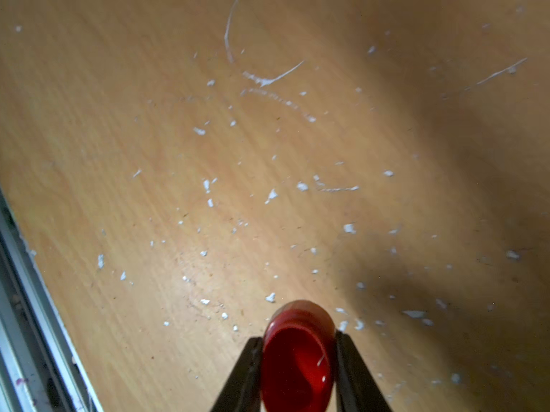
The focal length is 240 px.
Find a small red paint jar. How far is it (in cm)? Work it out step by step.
Position in the image: (292, 406)
Opposite edges: (261, 364), (334, 364)
Apparent size = 334 - 261 = 73 px
True size ~ 2.6 cm
Distance from the camera = focal length * true size / apparent size = 240 * 2.6 / 73 = 8.5 cm
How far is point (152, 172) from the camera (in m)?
0.215
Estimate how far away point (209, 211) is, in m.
0.203
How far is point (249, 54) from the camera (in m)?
0.223
